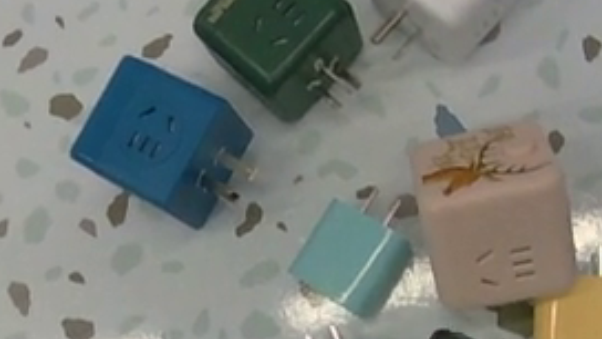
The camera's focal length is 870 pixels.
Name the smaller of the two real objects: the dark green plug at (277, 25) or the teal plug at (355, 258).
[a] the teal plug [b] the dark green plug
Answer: [a] the teal plug
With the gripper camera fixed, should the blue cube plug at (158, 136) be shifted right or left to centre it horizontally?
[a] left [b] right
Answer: [b] right
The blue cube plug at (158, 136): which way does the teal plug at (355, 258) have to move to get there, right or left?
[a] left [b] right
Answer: [a] left
